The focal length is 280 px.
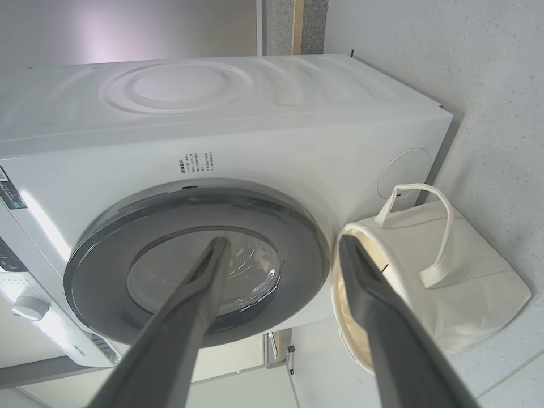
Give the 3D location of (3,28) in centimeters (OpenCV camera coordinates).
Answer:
(-91.3, -59.5, 92.3)

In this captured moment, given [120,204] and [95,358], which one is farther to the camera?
[95,358]

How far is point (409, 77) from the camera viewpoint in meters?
0.567

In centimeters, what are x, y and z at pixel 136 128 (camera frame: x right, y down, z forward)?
(-18.5, -10.3, 38.7)

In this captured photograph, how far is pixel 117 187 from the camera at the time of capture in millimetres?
393

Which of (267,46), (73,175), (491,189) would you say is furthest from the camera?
(267,46)

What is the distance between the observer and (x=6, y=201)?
0.373 meters

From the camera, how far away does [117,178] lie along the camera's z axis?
38.5 centimetres

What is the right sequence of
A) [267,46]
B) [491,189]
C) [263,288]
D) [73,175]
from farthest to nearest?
[267,46], [263,288], [491,189], [73,175]

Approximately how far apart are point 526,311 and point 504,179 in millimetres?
206

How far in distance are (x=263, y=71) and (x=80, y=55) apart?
33.14 inches

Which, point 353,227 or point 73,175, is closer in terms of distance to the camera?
point 73,175

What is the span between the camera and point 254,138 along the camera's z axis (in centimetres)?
39.3

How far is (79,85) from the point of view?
0.520m

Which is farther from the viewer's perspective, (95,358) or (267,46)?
(267,46)

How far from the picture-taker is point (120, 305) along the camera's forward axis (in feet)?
1.721

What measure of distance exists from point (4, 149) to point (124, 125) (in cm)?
14.1

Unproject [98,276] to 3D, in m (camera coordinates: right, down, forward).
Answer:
(-0.276, 0.115, 0.451)

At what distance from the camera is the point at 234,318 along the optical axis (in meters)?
0.694

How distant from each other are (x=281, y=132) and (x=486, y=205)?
0.363 meters

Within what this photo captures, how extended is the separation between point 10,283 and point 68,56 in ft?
2.992

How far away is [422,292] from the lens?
35.8 centimetres

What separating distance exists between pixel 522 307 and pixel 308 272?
0.357 m
